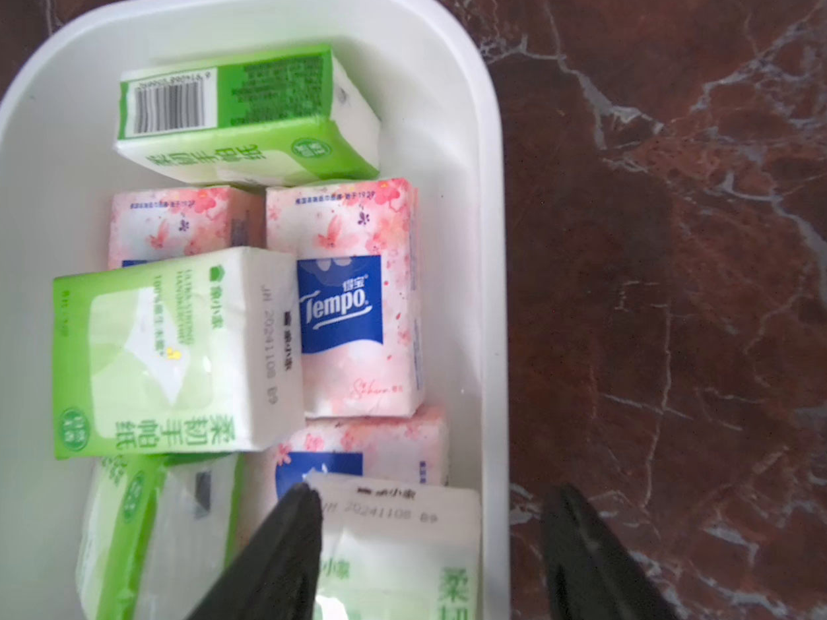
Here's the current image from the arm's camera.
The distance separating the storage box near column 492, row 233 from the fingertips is six centimetres.
